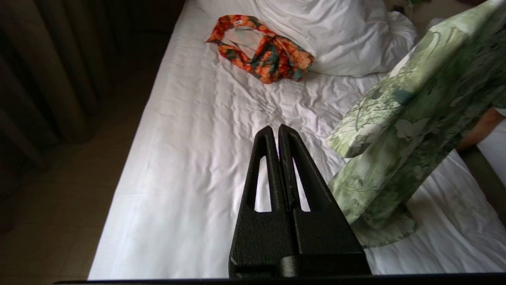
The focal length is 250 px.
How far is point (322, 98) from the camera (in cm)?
102.7
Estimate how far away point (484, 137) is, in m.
1.292
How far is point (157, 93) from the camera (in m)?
0.886
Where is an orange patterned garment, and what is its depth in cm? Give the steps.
Location: (264, 52)
Endpoints: (246, 70), (272, 30)
Apparent size = √((272 - 246)² + (70 - 30)²) = 48 px
Real size ≈ 19.6 cm
Distance from the camera = focal length · real size / apparent size = 250 · 19.6 / 48 = 102.1 cm
